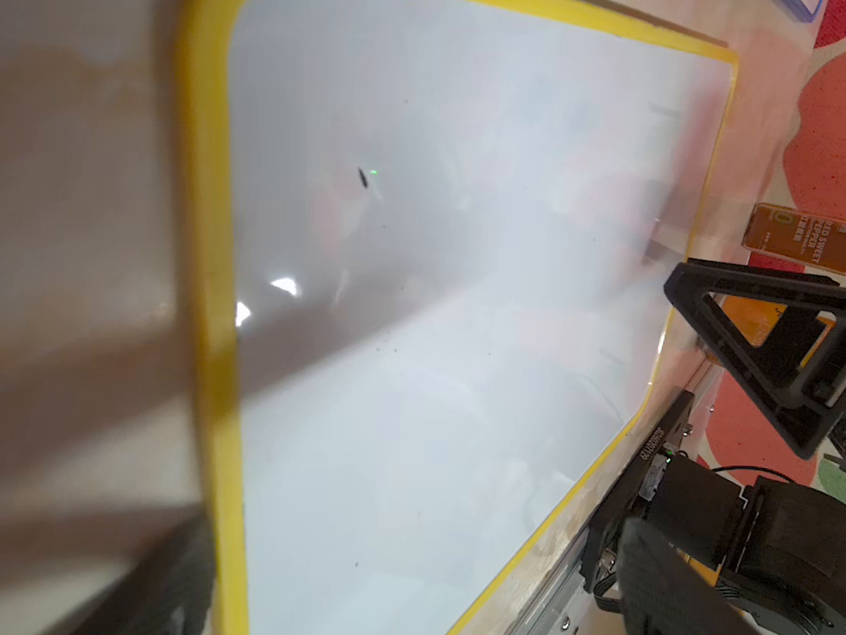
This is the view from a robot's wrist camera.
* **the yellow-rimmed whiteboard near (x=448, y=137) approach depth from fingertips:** 4.2 cm
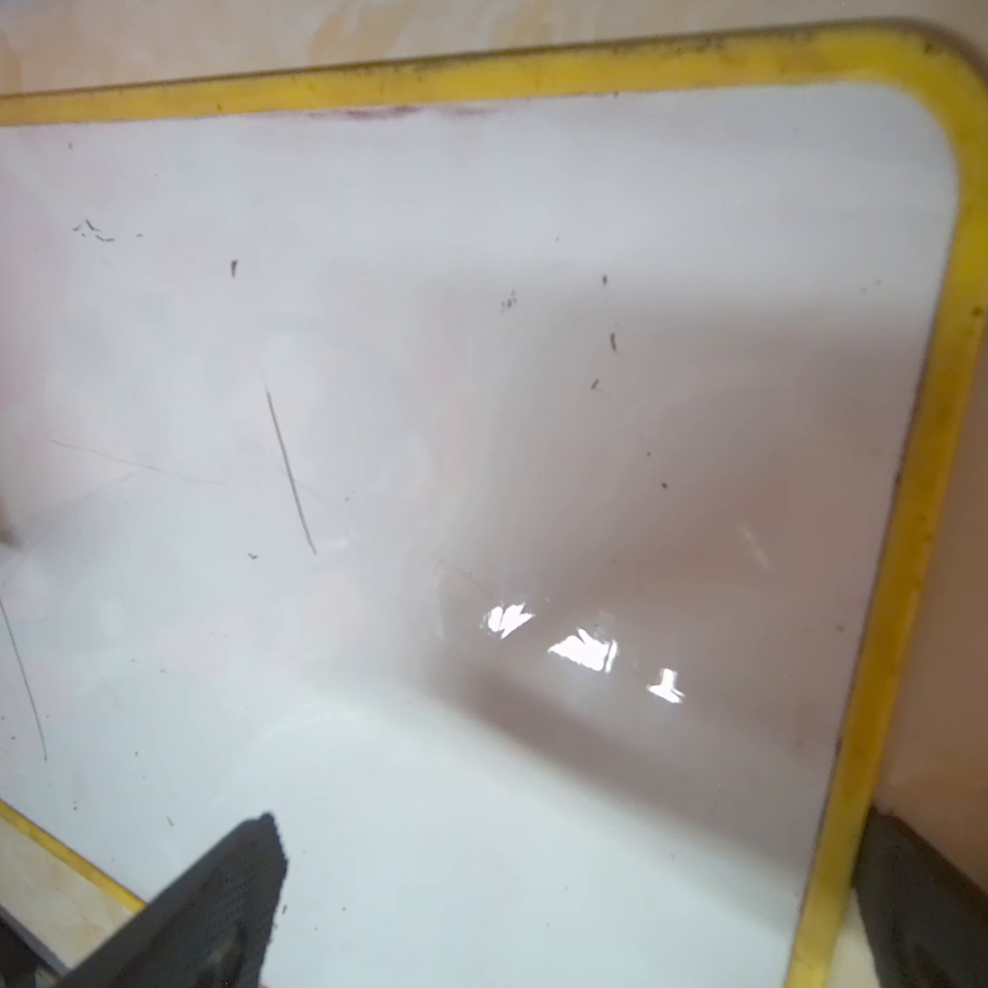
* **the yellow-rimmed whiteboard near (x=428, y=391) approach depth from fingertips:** 5.3 cm
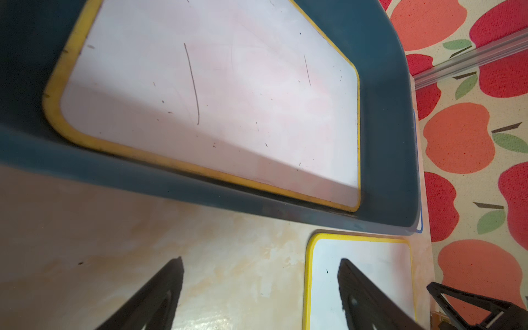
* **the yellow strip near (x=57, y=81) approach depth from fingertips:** 3.7 cm
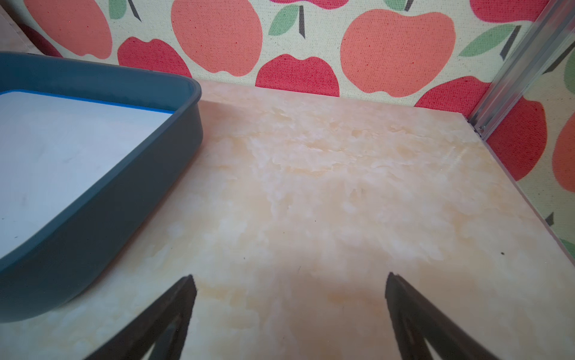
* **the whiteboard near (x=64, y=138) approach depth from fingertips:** 17.0 cm
